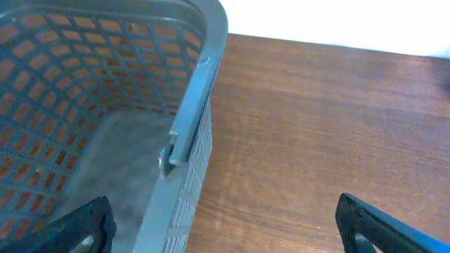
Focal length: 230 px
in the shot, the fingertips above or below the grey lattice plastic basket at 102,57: Below
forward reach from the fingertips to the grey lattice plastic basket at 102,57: 28.0 centimetres
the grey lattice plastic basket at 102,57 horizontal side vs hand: Left
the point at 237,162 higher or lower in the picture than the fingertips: Higher
